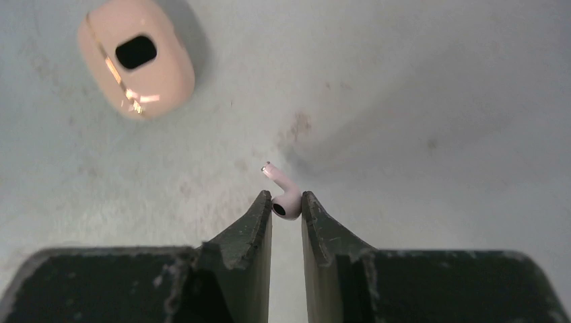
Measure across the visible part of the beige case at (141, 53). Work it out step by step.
Real size ≈ 4.1 cm
Edge pixels: (95, 77), (176, 37)
Size in pixels = √((176 - 95)² + (77 - 37)²) = 90 px
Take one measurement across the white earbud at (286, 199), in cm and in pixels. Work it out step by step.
Real size ≈ 2.7 cm
Edge pixels: (278, 167), (291, 219)
Size in pixels = √((291 - 278)² + (219 - 167)²) = 54 px
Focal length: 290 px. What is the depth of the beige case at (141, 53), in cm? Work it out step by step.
Distance from the camera = focal length · real size / size in pixels = 290 · 4.1 / 90 = 13.2 cm
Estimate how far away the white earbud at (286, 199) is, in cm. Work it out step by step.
Distance from the camera = focal length · real size / size in pixels = 290 · 2.7 / 54 = 14.5 cm
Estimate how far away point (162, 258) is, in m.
0.034
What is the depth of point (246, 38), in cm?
14.4
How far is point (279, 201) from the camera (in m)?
0.140
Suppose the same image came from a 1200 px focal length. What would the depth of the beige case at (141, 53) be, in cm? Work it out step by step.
Distance from the camera = focal length · real size / size in pixels = 1200 · 4.1 / 90 = 54.7 cm
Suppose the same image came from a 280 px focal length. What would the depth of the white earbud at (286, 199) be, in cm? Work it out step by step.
Distance from the camera = focal length · real size / size in pixels = 280 · 2.7 / 54 = 14.0 cm
